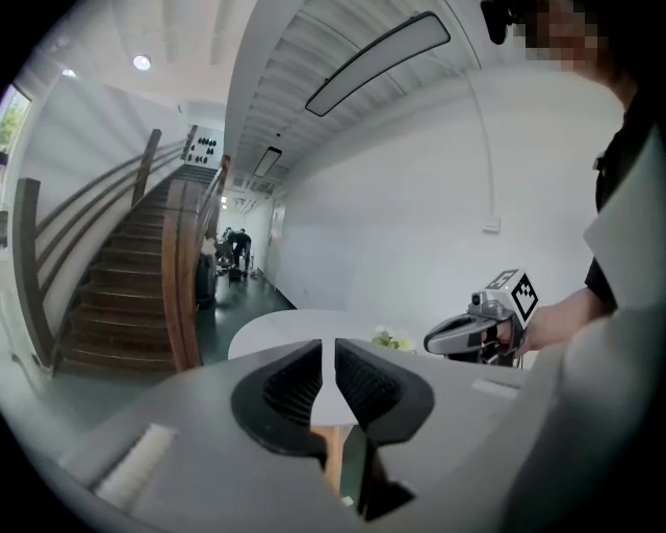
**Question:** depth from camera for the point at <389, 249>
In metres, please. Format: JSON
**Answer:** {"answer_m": 1.123}

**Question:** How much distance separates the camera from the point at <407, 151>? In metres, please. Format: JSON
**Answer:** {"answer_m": 0.994}

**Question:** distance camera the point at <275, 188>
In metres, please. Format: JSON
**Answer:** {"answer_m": 3.745}

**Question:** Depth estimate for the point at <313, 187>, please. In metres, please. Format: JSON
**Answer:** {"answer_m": 2.112}

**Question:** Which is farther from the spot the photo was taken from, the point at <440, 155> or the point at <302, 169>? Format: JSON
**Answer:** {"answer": "point at <302, 169>"}

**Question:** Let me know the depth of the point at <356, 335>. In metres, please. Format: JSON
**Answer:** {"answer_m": 0.598}

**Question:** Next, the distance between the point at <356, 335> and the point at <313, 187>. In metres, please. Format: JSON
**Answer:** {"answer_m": 2.080}

